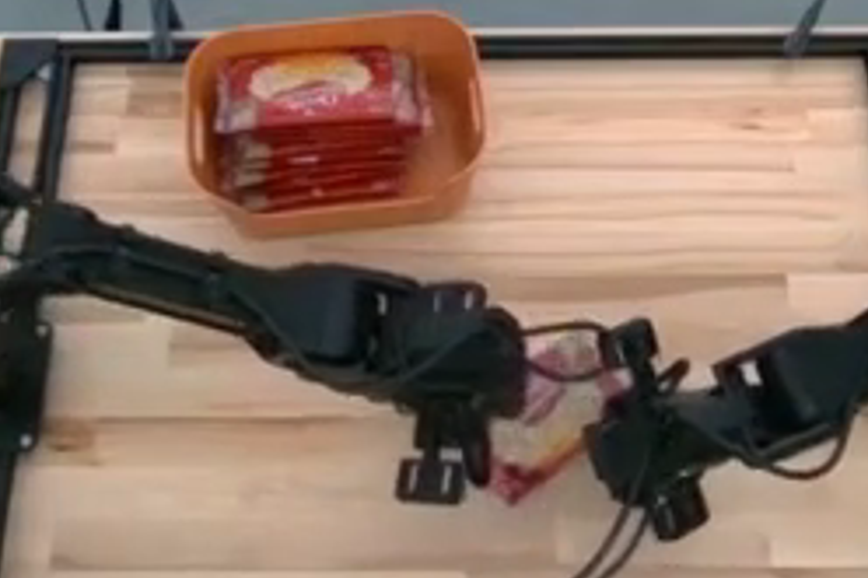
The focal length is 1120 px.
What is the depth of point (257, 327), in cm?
73.2
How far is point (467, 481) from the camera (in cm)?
86.8
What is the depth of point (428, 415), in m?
0.867
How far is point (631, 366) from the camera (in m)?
0.918
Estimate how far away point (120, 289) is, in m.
0.686
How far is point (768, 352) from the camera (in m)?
0.812
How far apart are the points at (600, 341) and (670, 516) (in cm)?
15.4
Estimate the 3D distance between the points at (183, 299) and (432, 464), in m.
0.266
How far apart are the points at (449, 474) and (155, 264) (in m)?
0.296
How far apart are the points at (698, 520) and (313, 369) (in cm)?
38.1
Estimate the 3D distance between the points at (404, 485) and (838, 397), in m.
0.334
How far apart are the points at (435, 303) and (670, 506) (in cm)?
25.5
